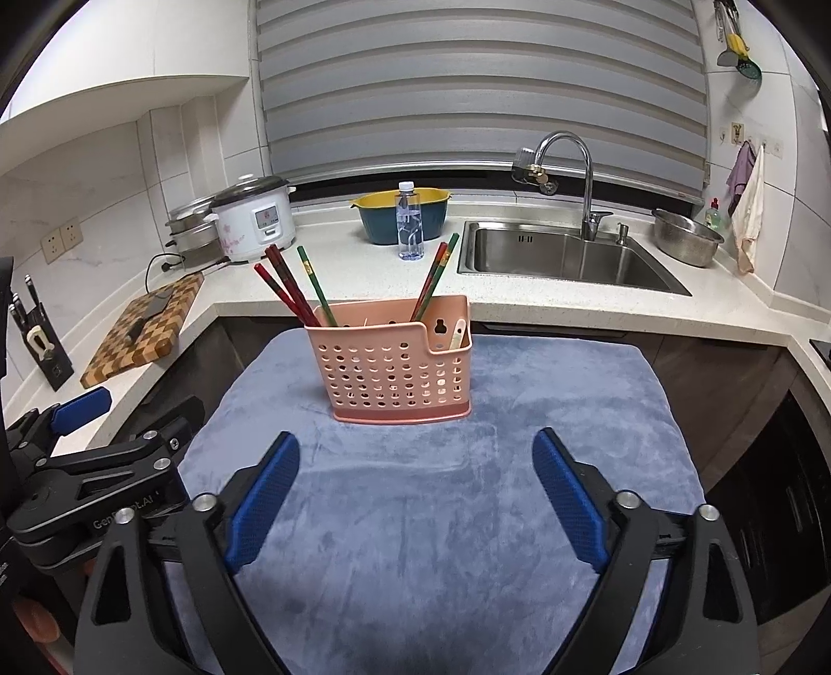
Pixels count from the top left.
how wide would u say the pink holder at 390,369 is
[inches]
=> Something like 7.0 in.
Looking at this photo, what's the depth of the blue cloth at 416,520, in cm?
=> 29.8 cm, roughly.
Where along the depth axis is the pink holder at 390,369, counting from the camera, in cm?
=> Around 36.6 cm.
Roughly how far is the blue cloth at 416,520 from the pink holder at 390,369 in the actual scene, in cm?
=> About 16.9 cm, straight-line.
